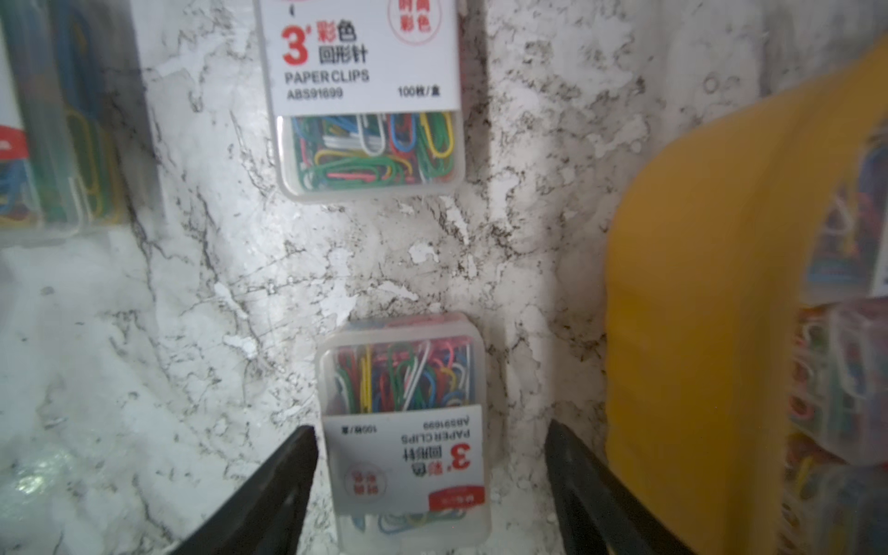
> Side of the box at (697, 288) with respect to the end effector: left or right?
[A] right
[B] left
A
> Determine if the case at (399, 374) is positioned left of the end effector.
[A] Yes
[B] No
A
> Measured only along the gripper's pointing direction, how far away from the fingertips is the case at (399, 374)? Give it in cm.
0.6 centimeters
